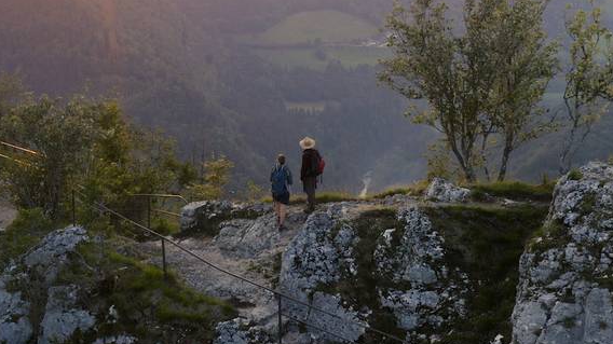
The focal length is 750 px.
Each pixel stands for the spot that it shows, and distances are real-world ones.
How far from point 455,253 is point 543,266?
3271 millimetres

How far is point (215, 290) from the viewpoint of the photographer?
2311 cm

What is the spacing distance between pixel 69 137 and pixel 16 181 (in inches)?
104

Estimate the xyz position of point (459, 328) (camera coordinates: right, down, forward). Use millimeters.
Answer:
(4074, 4174, 19747)

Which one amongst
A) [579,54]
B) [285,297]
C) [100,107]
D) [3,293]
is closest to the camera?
[285,297]

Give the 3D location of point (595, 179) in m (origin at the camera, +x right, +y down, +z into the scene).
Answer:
(8.15, 0.22, 20.41)

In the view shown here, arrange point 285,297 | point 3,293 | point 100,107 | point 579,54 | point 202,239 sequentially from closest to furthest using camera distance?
point 285,297, point 3,293, point 202,239, point 579,54, point 100,107

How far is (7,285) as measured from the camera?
22992 mm

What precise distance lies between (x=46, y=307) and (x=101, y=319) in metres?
1.77

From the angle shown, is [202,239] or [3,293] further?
[202,239]

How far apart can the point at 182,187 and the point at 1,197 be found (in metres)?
18.4

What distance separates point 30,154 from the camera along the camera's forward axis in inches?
1161

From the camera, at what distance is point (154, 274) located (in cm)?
2307

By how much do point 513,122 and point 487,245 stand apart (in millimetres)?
12510

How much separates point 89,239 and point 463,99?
17.0m

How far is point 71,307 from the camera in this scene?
2219 centimetres

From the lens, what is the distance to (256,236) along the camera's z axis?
85.4 feet

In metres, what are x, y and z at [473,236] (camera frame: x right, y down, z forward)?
(4.92, 1.92, 21.77)

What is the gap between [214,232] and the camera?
90.5 feet

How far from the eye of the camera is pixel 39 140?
88.1 ft

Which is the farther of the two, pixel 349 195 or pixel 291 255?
pixel 349 195

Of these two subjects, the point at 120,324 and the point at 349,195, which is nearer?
the point at 120,324

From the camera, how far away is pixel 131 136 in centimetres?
4757
